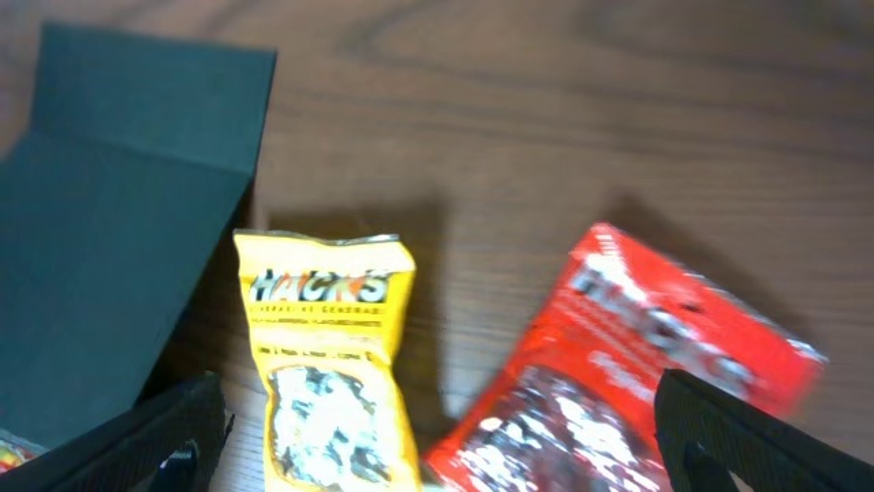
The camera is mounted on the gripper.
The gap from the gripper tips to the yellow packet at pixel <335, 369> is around 15.2 centimetres.
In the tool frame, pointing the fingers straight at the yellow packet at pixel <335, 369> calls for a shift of 5.2 centimetres to the left and 8.7 centimetres down.
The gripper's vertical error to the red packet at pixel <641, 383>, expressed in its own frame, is 7.0 centimetres down.
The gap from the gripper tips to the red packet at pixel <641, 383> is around 14.5 centimetres.
